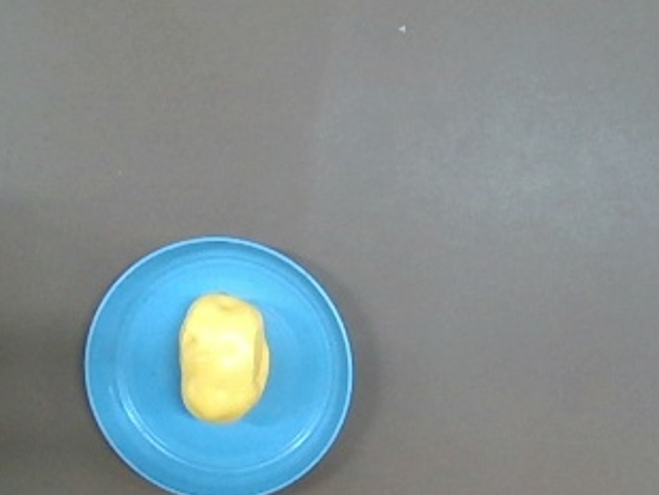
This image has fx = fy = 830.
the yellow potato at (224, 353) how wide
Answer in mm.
Looks like 61 millimeters.
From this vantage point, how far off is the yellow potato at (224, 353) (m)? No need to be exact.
The yellow potato at (224, 353) sits about 0.58 meters away.
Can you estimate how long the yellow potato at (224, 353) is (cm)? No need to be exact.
Best guess, 9 centimeters.
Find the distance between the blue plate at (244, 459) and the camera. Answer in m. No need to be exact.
The depth is 0.63 meters.
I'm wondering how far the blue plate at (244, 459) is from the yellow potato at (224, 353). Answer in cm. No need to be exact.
I get 10 centimeters.
